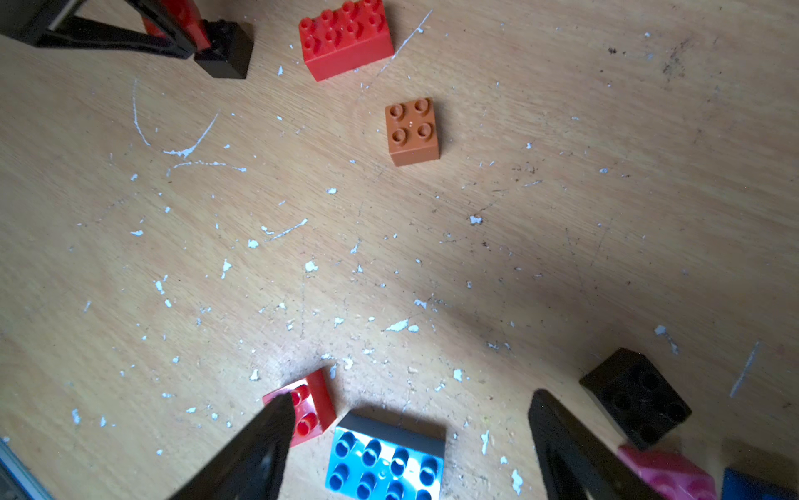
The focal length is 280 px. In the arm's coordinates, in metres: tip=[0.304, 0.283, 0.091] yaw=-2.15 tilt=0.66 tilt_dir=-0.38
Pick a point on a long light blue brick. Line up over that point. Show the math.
Long light blue brick: at (385, 463)
Going straight down, the gripper lands at: (426, 359)
Gap right in the picture ≈ -0.021 m
Gap up in the picture ≈ -0.048 m
Picture right, in the arm's axes = (cos(yaw), sin(yaw)) = (cos(-2.15), sin(-2.15)) = (-0.547, -0.837)
Picture up, in the arm's axes = (-sin(yaw), cos(yaw)) = (0.837, -0.547)
Move = gap right × picture right + gap up × picture up = -0.021 × (-0.547, -0.837) + (-0.048) × (0.837, -0.547) = (-0.029, 0.044) m
Target = tip + move = (0.304, 0.283) + (-0.029, 0.044) = (0.275, 0.327) m
Length of the move = √((-0.029)² + 0.044²) = 0.053 m
Lined up already (within 0.02 m)? 0.053 ≥ 0.02, so no
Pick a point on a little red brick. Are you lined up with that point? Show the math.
Little red brick: at (311, 406)
Going straight down, the gripper lands at: (426, 359)
Gap right in the picture ≈ -0.067 m
Gap up in the picture ≈ -0.024 m
Picture right, in the arm's axes = (cos(yaw), sin(yaw)) = (cos(-2.15), sin(-2.15)) = (-0.547, -0.837)
Picture up, in the arm's axes = (-sin(yaw), cos(yaw)) = (0.837, -0.547)
Move = gap right × picture right + gap up × picture up = -0.067 × (-0.547, -0.837) + (-0.024) × (0.837, -0.547) = (0.017, 0.069) m
Target = tip + move = (0.304, 0.283) + (0.017, 0.069) = (0.321, 0.352) m
Length of the move = √(0.017² + 0.069²) = 0.071 m
Lined up (within 0.02 m)? 0.071 ≥ 0.02, so no
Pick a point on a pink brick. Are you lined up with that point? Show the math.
Pink brick: at (666, 476)
Going straight down, the gripper lands at: (426, 359)
Gap right in the picture ≈ 0.116 m
Gap up in the picture ≈ -0.044 m
Picture right, in the arm's axes = (cos(yaw), sin(yaw)) = (cos(-2.15), sin(-2.15)) = (-0.547, -0.837)
Picture up, in the arm's axes = (-sin(yaw), cos(yaw)) = (0.837, -0.547)
Move = gap right × picture right + gap up × picture up = 0.116 × (-0.547, -0.837) + (-0.044) × (0.837, -0.547) = (-0.100, -0.073) m
Target = tip + move = (0.304, 0.283) + (-0.100, -0.073) = (0.204, 0.210) m
Length of the move = √((-0.100)² + (-0.073)²) = 0.124 m
Lined up (within 0.02 m)? 0.124 ≥ 0.02, so no
